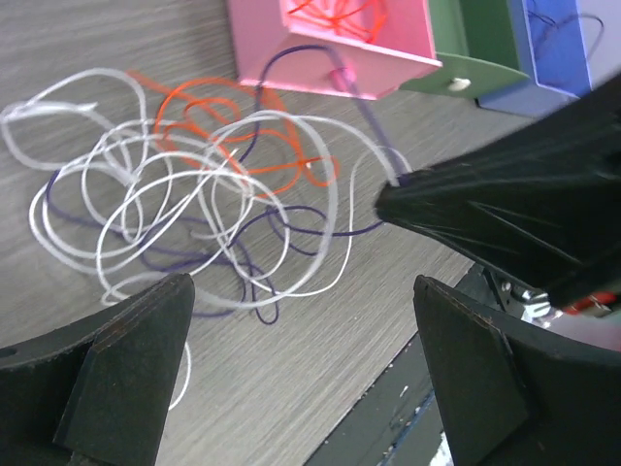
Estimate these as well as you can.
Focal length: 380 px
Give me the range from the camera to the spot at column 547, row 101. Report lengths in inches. 19.1 inches
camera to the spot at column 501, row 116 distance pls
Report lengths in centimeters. 51.3 centimeters
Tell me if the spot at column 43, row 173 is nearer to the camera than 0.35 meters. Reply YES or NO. YES
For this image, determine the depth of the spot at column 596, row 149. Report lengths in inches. 4.7 inches
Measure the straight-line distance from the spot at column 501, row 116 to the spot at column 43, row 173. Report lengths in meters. 0.523 meters
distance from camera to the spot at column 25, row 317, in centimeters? 19.6 centimeters
